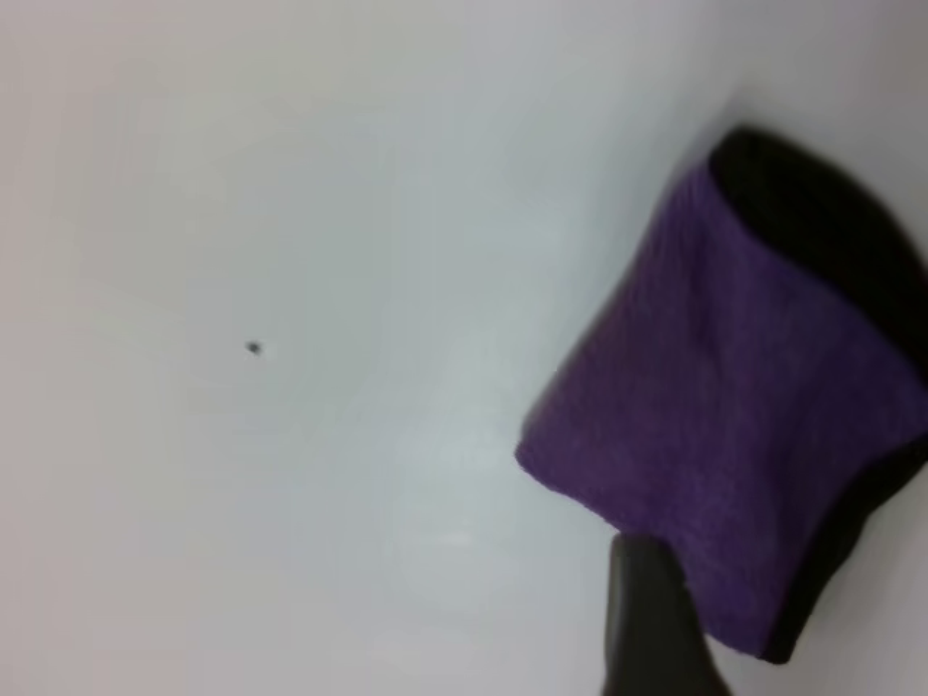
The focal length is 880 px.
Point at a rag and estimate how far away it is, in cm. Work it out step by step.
Pixel: (740, 435)
Edges: (616, 292), (897, 489)
Apparent size = √((897 - 616)² + (489 - 292)²) = 343 px
True size ≈ 10.2 cm
Depth = focal length × true size / apparent size = 880 × 10.2 / 343 = 26.2 cm
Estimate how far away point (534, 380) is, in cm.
27.3
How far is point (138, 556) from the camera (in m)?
0.322
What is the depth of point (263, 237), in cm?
26.6
